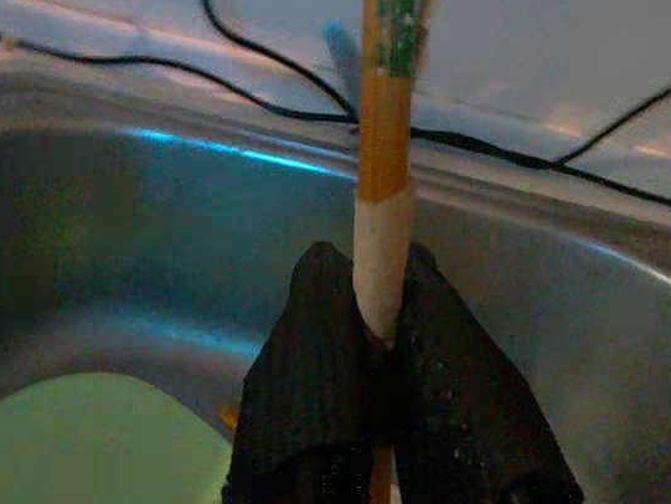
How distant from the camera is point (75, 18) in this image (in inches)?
15.33

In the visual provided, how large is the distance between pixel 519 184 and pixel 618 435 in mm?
180

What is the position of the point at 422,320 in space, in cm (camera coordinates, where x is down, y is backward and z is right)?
(0.9, -7.0, 1.2)

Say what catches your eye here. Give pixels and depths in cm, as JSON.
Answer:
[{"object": "chopstick", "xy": [383, 124], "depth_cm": 6.4}]

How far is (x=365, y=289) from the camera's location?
0.07 metres

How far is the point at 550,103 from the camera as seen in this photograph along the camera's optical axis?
390 millimetres

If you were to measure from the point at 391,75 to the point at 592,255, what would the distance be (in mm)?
311

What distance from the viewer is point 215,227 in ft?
1.17

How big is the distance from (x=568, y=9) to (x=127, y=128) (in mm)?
320

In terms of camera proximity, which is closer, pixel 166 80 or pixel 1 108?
pixel 1 108

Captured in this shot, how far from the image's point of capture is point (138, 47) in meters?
0.39

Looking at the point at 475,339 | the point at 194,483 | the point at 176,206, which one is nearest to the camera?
the point at 475,339

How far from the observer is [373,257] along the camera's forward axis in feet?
0.23

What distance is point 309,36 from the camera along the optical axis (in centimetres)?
37.7

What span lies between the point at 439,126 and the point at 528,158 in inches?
2.96

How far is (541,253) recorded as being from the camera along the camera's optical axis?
33.6cm

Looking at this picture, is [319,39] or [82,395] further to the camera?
[319,39]

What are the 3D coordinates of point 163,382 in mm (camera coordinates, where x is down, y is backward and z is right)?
(94, -365, -125)
